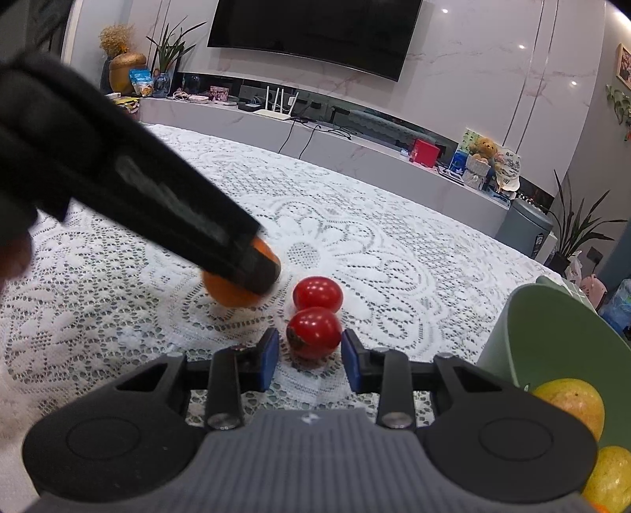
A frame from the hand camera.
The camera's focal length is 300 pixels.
Prompt: With respect to the green bowl at x=546, y=335, what is the relative position of the orange at x=228, y=294 along the camera's left/right, up/down and forward/back axes?
a. left: 8.0 inches; up: 1.3 inches; back: 0.2 inches
b. right: 8.0 inches; down: 1.3 inches; back: 0.2 inches
c. left: 8.0 inches; down: 1.3 inches; back: 0.2 inches
d. right: 8.0 inches; up: 1.3 inches; back: 0.2 inches
Response: a

Prompt: Relative to the orange at x=228, y=294, where is the small red fruit at x=314, y=332 along the camera's left/right, up/down and forward/back axes?
a. left: 1.7 inches; down: 0.7 inches; back: 0.1 inches
b. right: 1.7 inches; down: 0.7 inches; back: 0.1 inches
Response: b

Prompt: Is the small red fruit at x=314, y=332 narrow enough for the fingers, given they open to 1.6 inches?
a. No
b. Yes
Response: b

